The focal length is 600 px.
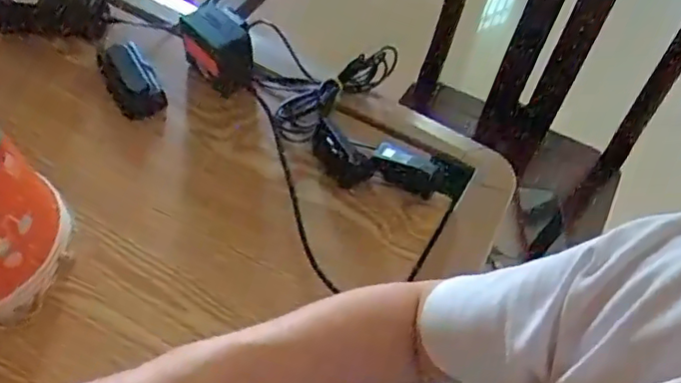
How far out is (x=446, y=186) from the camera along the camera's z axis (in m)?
0.635

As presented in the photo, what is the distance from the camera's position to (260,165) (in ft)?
2.082

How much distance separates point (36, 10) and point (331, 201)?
0.428 metres

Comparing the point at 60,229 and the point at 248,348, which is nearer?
the point at 248,348

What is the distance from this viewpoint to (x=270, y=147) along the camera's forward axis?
64.8cm

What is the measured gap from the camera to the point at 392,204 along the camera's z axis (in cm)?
60.4

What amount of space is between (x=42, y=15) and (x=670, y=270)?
71.3 cm

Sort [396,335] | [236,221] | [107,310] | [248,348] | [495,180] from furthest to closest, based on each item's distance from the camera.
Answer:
1. [495,180]
2. [236,221]
3. [107,310]
4. [396,335]
5. [248,348]

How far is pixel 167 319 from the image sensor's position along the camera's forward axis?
0.530m

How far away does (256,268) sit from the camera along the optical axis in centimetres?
57.8

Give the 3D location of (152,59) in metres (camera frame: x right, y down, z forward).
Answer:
(-0.225, -0.158, 0.717)

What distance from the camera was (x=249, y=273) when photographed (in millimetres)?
573

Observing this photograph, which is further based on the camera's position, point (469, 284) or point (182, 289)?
point (182, 289)

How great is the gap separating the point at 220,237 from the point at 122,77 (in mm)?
239

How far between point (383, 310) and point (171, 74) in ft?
1.324

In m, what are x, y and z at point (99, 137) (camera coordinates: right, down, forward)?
(-0.264, -0.060, 0.655)

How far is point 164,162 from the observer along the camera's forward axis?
2.072 ft

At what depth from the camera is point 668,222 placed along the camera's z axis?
314mm

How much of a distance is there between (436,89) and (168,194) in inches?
29.30

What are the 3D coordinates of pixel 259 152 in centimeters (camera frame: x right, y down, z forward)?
(-8.7, -4.2, 64.3)

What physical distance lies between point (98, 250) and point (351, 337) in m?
0.267

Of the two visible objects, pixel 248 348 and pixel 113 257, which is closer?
pixel 248 348

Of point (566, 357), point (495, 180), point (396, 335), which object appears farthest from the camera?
point (495, 180)
